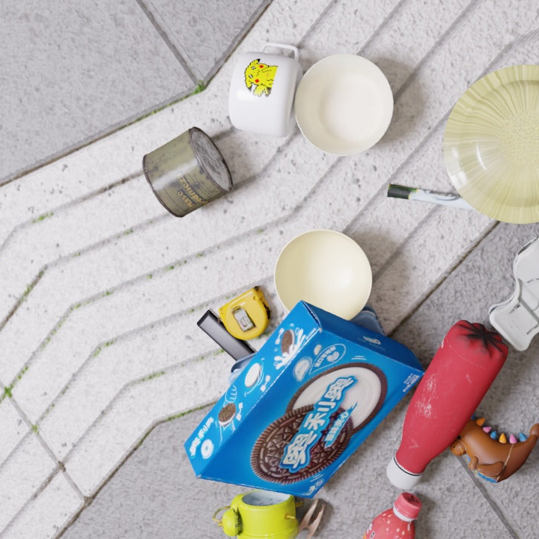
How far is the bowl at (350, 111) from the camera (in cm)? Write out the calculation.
Edges: (343, 54), (343, 156)
True size across the view ≈ 12.1 cm
Size in the image = 156 − 54 = 102 px
Focal length ≈ 690 px
Depth = focal length × true size / size in the image = 690 × 12.1 / 102 = 81.9 cm
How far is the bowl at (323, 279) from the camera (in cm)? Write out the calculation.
Edges: (273, 275), (372, 275)
True size across the view ≈ 12.2 cm
Size in the image = 372 − 273 = 99 px
Depth = focal length × true size / size in the image = 690 × 12.2 / 99 = 85.0 cm
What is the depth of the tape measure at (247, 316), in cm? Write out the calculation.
Edges: (225, 328), (267, 304)
True size across the view ≈ 6.3 cm
Size in the image = √((267 − 225)² + (328 − 304)²) = 48 px
Depth = focal length × true size / size in the image = 690 × 6.3 / 48 = 90.6 cm
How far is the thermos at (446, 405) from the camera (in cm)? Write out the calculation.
Edges: (488, 329), (396, 487)
True size across the view ≈ 22.4 cm
Size in the image = √((488 − 396)² + (487 − 329)²) = 183 px
Depth = focal length × true size / size in the image = 690 × 22.4 / 183 = 84.5 cm
